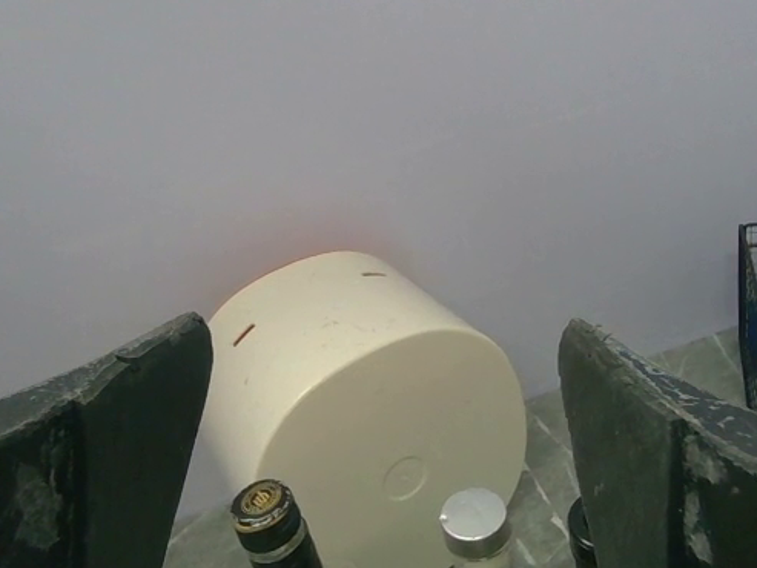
Would the silver cap @ (472, 518) be too wide to fit between fingers spread 5.3 centimeters apart? Reply YES or NO.
Answer: NO
In the wrist camera image, does the silver cap @ (472, 518) need to be moved right or left to be at the small black-capped bottle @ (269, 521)?
Answer: left
